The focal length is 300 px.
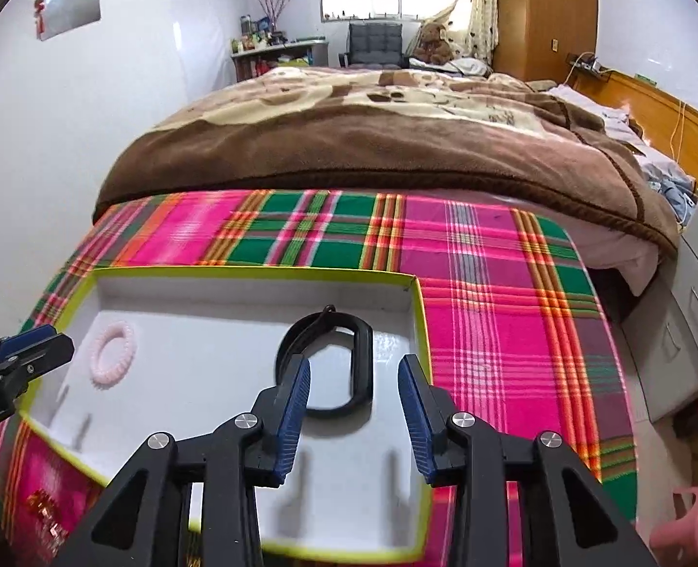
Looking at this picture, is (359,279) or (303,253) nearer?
(359,279)

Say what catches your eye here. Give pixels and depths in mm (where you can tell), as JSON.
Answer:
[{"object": "pink stool", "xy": [688, 517]}, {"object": "black wristband", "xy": [342, 366], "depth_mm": 172}, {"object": "pink bracelet", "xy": [113, 353]}]

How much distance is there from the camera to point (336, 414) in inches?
5.56

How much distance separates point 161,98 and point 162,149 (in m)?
1.273

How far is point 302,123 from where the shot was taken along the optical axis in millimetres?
636

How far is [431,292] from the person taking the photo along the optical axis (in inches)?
8.23

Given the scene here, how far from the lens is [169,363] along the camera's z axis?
17.2 cm

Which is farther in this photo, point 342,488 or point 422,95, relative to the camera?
point 422,95

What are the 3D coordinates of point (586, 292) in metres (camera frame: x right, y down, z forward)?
(0.207, 0.007, 0.199)

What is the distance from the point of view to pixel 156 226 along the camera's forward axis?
0.292 meters

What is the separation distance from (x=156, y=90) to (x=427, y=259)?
77.78 inches

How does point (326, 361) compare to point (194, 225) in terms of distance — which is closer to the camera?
point (326, 361)

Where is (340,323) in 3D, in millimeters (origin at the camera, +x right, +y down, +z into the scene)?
(-5, 24, 177)

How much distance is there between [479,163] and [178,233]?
1.743ft

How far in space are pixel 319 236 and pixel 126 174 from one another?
28.08 inches

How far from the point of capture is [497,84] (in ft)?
3.081

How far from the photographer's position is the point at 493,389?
0.509 ft

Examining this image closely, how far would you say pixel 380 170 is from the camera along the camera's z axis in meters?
0.550
